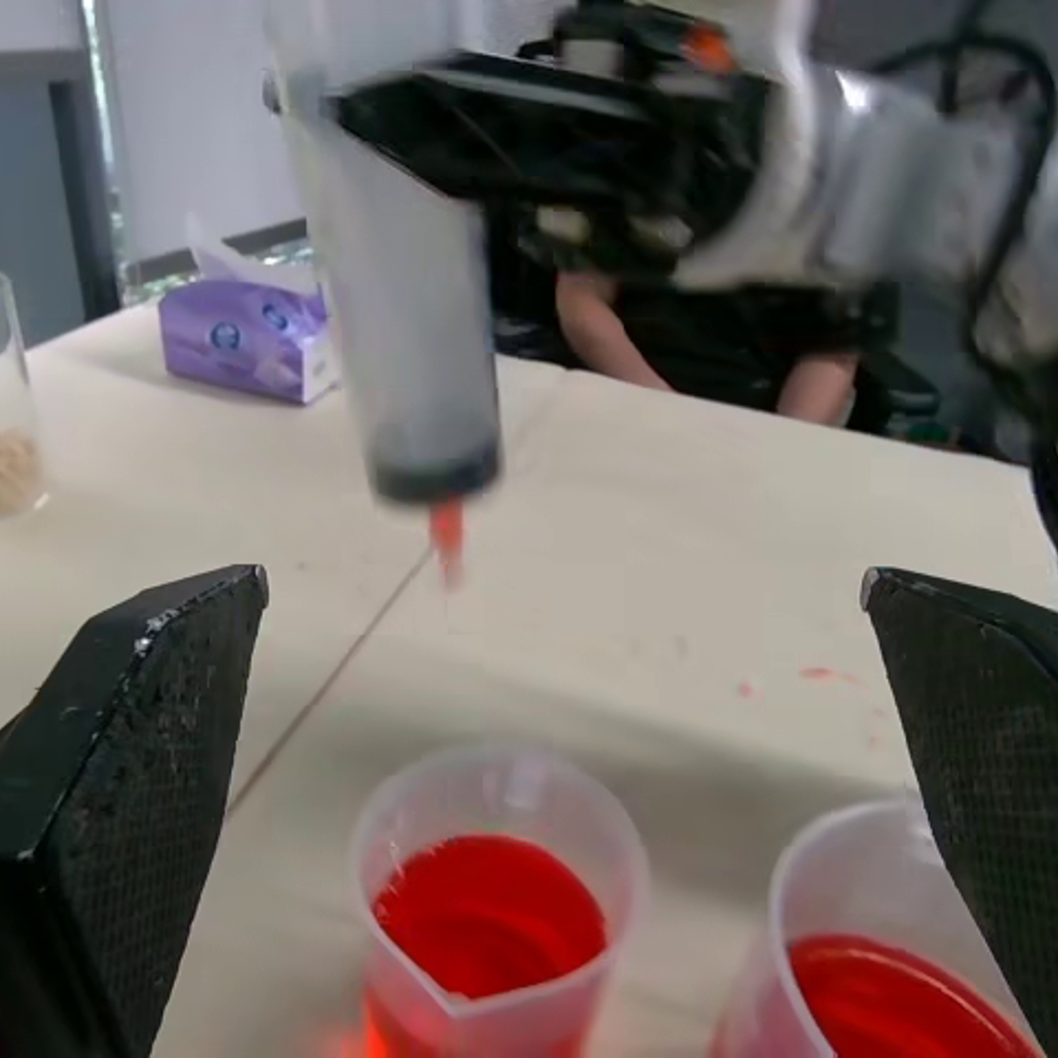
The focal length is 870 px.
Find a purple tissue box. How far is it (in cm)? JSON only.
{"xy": [241, 336], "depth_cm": 60.1}
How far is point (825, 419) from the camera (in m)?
1.012
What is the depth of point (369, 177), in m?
0.184
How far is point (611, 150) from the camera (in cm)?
19.1
